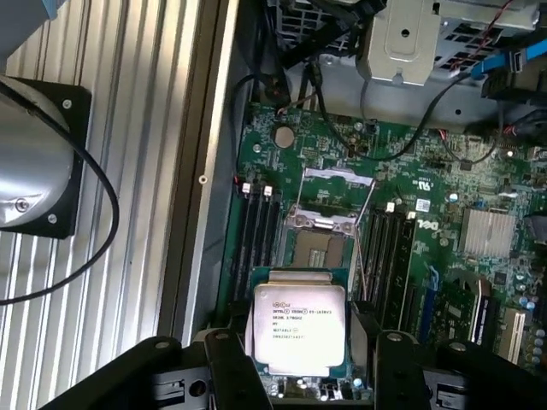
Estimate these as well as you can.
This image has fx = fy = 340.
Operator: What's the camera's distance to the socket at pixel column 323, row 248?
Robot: About 328 mm.
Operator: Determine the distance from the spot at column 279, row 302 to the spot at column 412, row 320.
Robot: About 241 mm.
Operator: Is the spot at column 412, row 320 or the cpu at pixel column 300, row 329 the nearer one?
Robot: The cpu at pixel column 300, row 329.
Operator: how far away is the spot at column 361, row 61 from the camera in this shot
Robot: About 261 mm.
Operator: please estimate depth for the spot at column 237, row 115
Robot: About 290 mm.
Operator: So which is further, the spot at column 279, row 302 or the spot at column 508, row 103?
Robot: The spot at column 508, row 103.
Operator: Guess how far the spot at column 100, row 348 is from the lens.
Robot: About 360 mm.
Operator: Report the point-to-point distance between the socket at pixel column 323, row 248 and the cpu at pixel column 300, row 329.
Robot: About 191 mm.
